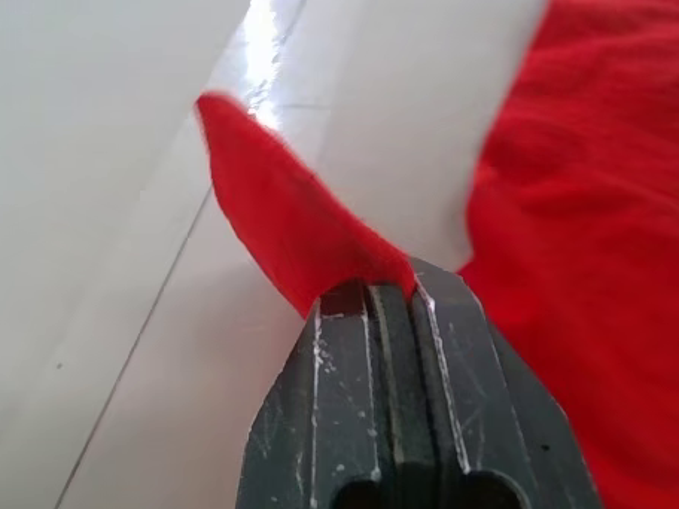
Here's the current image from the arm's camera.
Operator: Pixel x=477, y=207: how much farther than pixel x=370, y=414, in inches?
Robot: Pixel x=477, y=207 sits 5.6 inches further back.
Operator: In this picture, how far from the camera is pixel x=334, y=402, in inches?
Robot: 2.4 inches, roughly.
Operator: Estimate the camera's range to pixel x=69, y=426. Report lengths in inches.
Robot: Depth: 6.1 inches.
Operator: Pixel x=69, y=448 and pixel x=477, y=207: distance, in inches?
Robot: Roughly 5.7 inches.
Operator: how much deeper in the frame is pixel x=544, y=213 than pixel x=67, y=420
Report lengths in inches.
Robot: My estimate is 1.7 inches.
Operator: Work out how far pixel x=69, y=448 is from the camera's viewpoint. Report lengths in inches.
Robot: Estimated at 5.9 inches.
